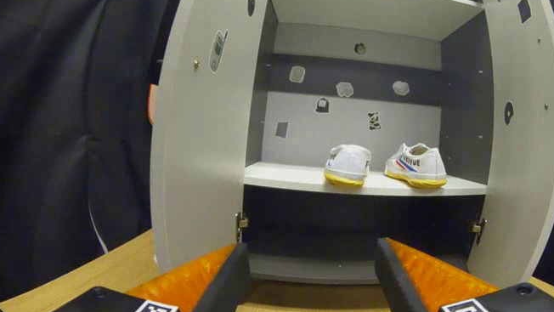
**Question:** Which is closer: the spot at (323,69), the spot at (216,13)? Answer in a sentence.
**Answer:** It's the spot at (216,13).

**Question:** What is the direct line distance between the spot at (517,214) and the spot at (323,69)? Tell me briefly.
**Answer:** roughly 0.610 m

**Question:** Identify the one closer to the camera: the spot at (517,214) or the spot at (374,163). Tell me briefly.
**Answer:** Going with the spot at (517,214).

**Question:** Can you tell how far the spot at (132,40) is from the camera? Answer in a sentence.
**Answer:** I'd say 0.864 m.

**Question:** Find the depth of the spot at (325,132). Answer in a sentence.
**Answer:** The camera is 0.717 m from the spot at (325,132).

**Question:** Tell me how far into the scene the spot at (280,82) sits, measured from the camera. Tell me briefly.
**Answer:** Looks like 0.711 m.

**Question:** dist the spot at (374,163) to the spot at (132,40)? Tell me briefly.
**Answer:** 1.001 m or so.

